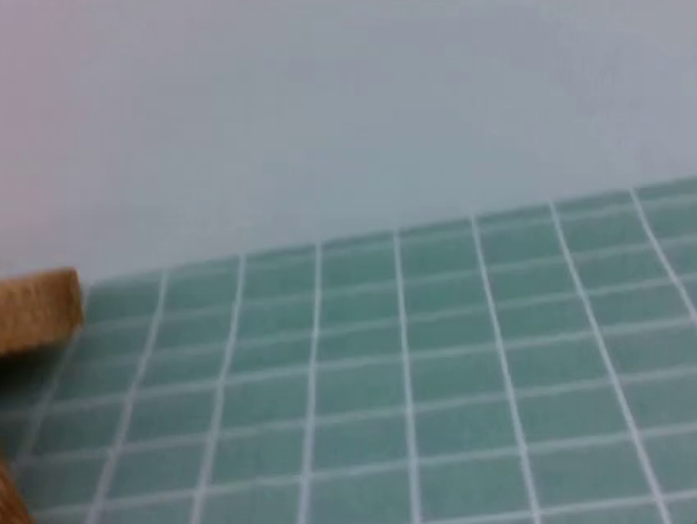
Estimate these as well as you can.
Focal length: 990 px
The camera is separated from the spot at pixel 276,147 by 58.9 centimetres.
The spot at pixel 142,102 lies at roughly 57.1 centimetres from the camera.
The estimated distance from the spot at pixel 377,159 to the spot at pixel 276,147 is 6.0 centimetres.
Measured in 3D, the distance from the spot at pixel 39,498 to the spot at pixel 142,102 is 23.1 centimetres.
